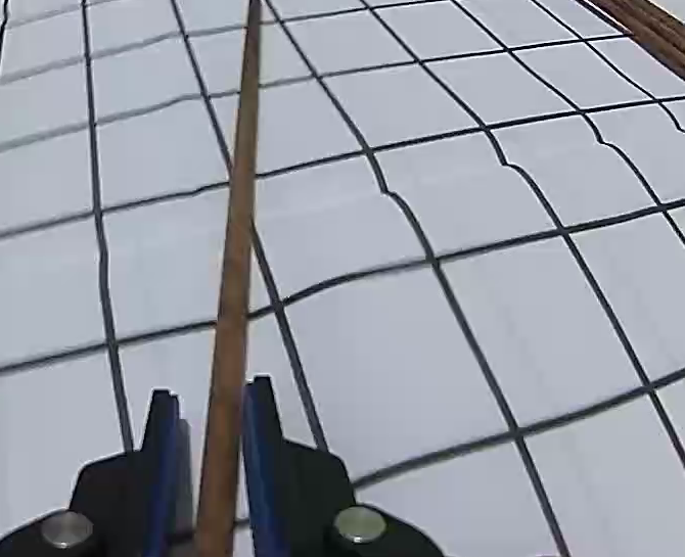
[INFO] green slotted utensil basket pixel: not in this picture
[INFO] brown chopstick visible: yep
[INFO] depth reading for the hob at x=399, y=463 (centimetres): not in view
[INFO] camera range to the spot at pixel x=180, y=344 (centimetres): 13.8
